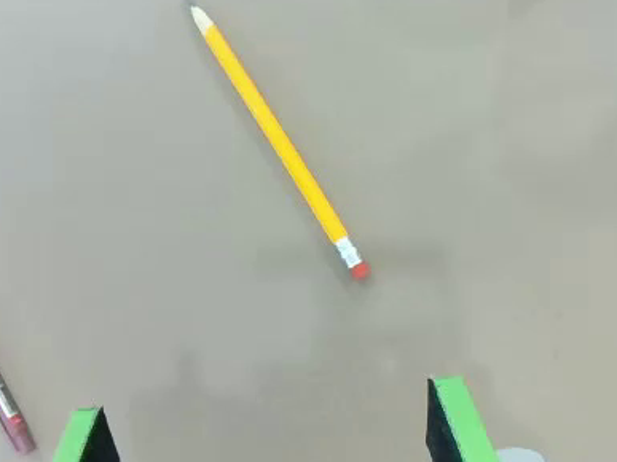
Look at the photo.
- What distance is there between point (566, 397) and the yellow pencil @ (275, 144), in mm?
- Approx. 174 millimeters.
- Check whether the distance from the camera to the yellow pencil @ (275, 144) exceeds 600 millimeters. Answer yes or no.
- No.
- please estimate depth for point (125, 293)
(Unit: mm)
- Approx. 256 millimeters.
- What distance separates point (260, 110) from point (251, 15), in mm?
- Approx. 53 millimeters.
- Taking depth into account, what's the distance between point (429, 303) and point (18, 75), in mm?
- Approx. 239 millimeters.
